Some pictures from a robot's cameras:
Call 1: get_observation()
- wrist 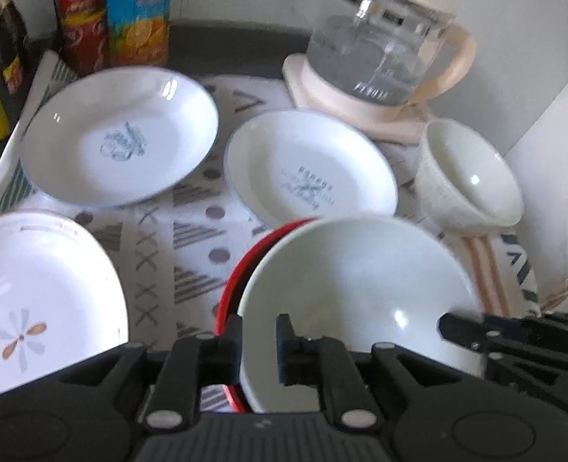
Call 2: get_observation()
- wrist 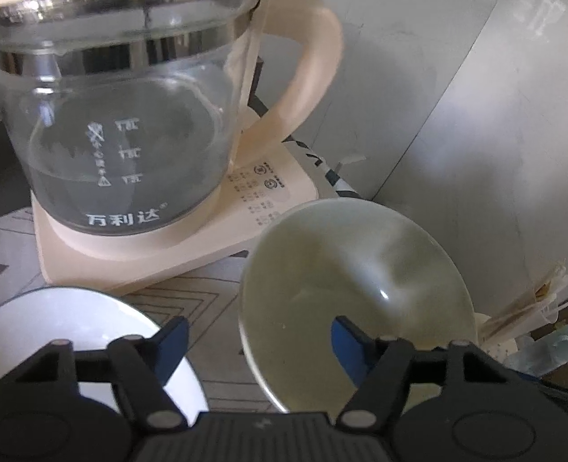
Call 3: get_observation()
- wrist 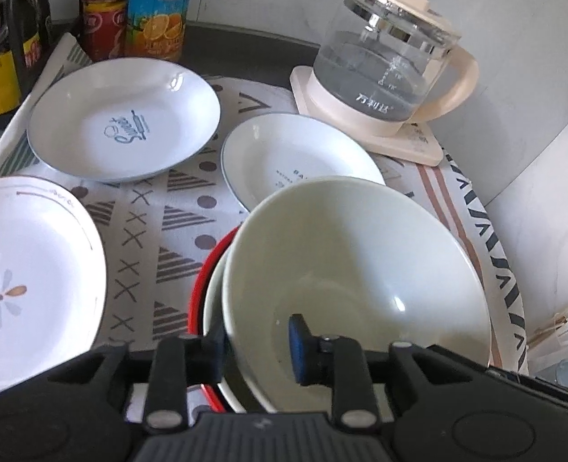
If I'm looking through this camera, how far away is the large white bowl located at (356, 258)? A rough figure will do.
Around 21 centimetres.
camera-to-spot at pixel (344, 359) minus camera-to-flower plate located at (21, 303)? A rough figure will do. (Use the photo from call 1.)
Estimated -12 centimetres.
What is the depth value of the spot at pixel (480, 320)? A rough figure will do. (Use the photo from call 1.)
It's 17 centimetres away.
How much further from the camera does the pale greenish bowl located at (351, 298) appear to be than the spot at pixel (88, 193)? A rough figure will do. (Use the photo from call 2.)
Roughly 8 centimetres farther from the camera.
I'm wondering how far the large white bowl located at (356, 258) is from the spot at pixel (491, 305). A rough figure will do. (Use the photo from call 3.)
Around 27 centimetres, point to point.
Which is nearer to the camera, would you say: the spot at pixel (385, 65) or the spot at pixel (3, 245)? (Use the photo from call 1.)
The spot at pixel (3, 245).
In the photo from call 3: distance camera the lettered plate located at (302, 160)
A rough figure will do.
It's 36 centimetres away.
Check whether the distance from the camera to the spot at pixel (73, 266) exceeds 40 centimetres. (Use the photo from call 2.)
nope
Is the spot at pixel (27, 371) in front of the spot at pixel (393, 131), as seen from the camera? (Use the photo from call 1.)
yep
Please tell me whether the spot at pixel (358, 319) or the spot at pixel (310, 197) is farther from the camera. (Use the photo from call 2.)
The spot at pixel (310, 197), by depth.
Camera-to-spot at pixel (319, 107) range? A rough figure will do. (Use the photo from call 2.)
Close to 52 centimetres.
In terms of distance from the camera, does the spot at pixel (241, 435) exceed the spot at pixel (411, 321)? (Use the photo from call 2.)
nope
